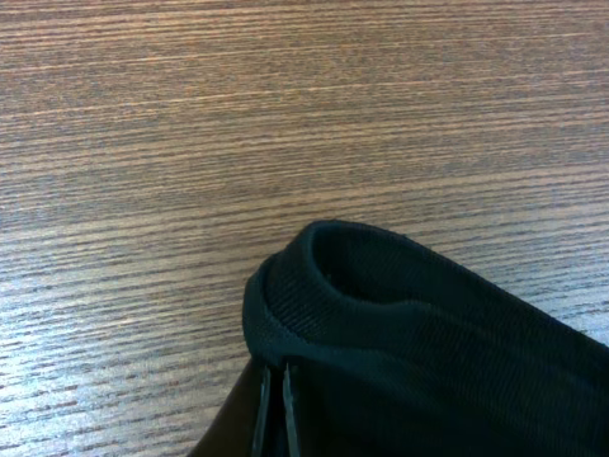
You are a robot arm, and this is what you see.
point <510, 85> distance from point <419, 271> (cm)	7
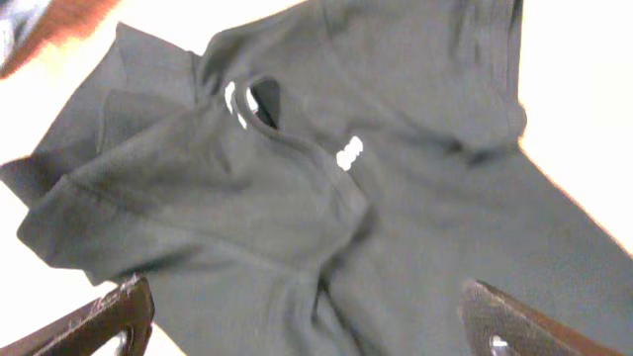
point <289, 107> distance from point <308, 326> (cm)	17
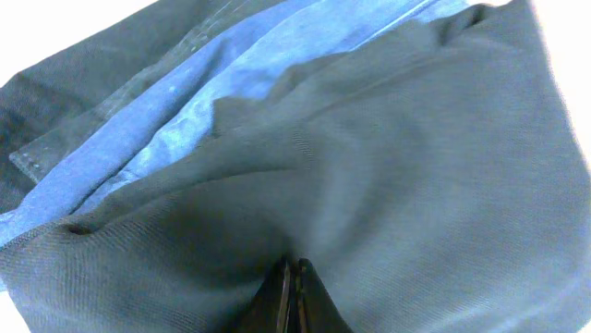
point <313, 254> distance from point <311, 290> (cm)	5
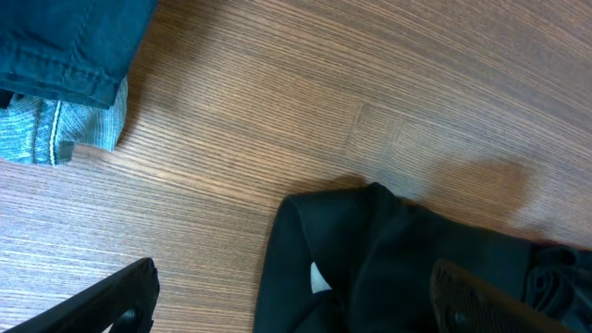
point <326, 119> distance from point <63, 61> (cm)	15
